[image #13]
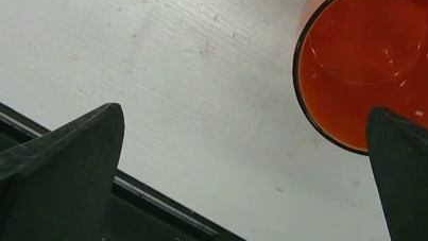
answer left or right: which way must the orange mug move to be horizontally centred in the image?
left
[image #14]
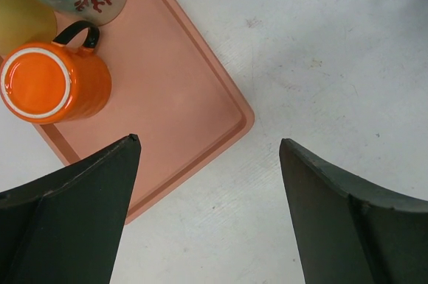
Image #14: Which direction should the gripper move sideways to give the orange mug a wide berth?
right
